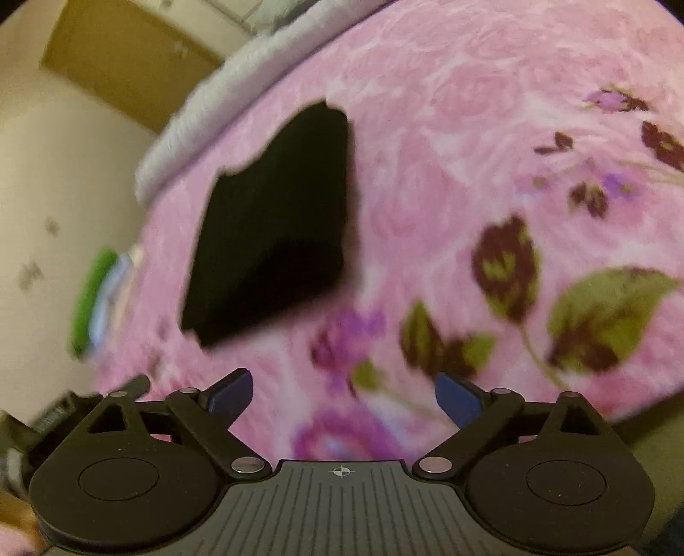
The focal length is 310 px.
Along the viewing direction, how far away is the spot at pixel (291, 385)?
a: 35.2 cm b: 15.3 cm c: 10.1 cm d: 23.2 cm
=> d
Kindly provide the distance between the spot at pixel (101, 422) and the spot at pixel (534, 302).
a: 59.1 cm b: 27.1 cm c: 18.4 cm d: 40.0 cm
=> c
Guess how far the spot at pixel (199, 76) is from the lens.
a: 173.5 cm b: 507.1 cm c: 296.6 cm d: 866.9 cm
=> a
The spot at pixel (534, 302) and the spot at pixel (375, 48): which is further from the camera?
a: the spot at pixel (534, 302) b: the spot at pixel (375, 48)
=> b
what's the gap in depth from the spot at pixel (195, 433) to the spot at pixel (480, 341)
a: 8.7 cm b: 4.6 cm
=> a
